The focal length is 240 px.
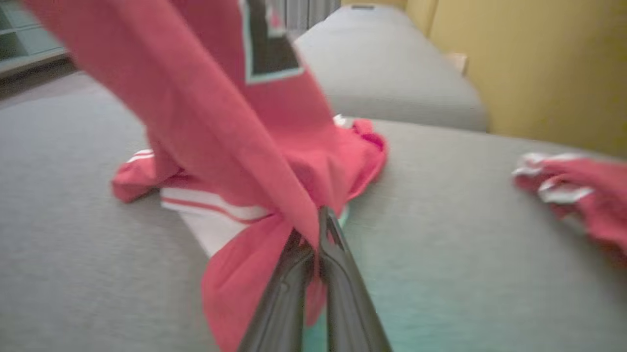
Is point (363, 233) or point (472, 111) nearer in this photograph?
point (363, 233)

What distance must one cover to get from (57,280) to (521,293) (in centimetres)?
28.5

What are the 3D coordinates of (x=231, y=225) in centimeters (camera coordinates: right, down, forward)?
(-5.6, 2.0, 16.5)

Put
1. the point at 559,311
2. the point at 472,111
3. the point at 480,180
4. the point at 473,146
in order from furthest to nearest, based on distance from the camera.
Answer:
the point at 472,111
the point at 473,146
the point at 480,180
the point at 559,311

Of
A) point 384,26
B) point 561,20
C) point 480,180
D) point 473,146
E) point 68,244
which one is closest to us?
point 68,244

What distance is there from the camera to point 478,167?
24.3cm

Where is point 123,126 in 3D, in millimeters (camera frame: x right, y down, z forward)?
(-240, -88, 299)

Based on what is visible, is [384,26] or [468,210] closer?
[468,210]

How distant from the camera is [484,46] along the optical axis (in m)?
0.62

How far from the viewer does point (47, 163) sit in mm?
235

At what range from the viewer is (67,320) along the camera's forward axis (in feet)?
0.41

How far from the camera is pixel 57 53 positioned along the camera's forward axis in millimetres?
1505

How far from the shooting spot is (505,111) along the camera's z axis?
489mm

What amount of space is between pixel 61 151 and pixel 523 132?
713mm

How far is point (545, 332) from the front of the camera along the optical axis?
12.6 cm

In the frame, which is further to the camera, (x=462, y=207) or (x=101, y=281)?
(x=462, y=207)

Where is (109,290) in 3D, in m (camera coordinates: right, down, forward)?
(-0.120, 0.056, 0.138)

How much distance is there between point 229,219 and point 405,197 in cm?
14.0

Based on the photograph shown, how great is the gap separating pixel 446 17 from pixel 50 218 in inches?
53.08

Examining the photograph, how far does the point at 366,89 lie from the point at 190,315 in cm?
51.0

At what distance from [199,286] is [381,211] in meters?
0.14

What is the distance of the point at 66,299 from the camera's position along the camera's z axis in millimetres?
133

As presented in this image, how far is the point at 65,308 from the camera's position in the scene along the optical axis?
0.425 feet
